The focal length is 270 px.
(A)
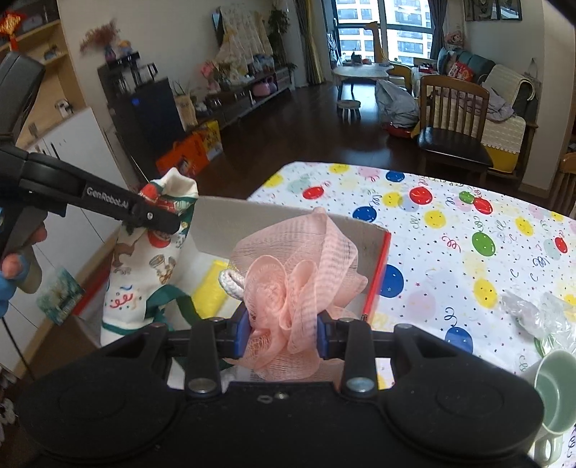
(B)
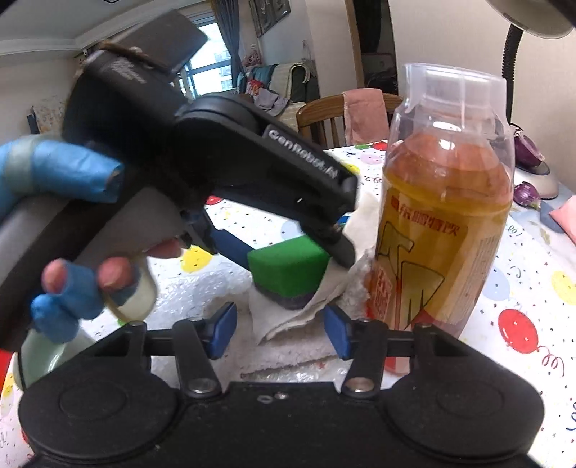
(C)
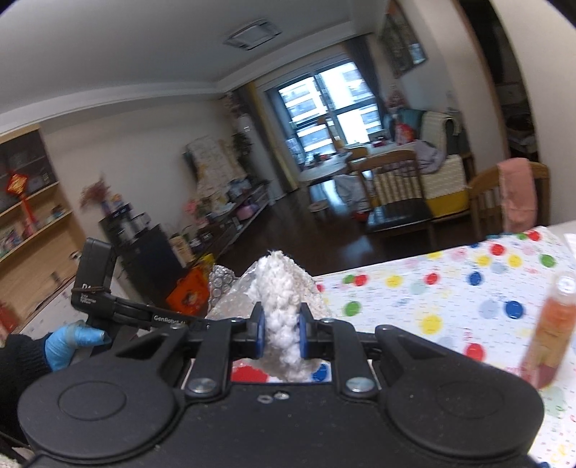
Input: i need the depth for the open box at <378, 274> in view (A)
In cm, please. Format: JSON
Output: {"value_cm": 21.5}
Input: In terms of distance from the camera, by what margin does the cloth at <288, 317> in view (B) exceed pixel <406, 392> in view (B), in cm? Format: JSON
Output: {"value_cm": 11.2}
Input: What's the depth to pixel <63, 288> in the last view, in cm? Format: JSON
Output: {"value_cm": 140.8}
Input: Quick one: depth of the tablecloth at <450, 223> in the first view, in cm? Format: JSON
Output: {"value_cm": 37.5}
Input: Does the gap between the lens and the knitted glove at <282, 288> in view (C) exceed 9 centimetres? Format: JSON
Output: {"value": true}
